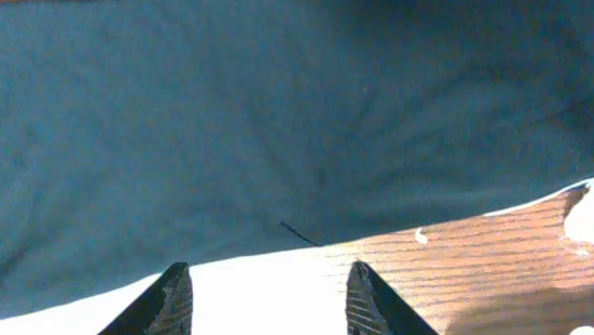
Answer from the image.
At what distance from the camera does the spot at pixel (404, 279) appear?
Its depth is about 9.0 inches.

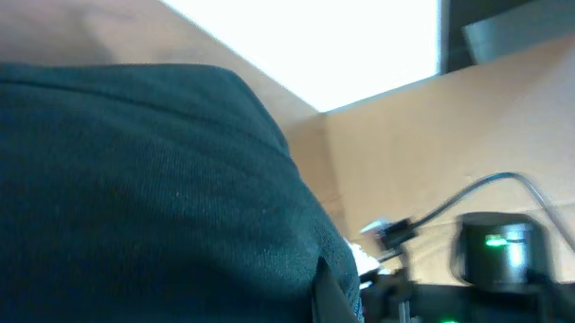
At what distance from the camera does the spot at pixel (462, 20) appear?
Its depth is about 26.2 inches.

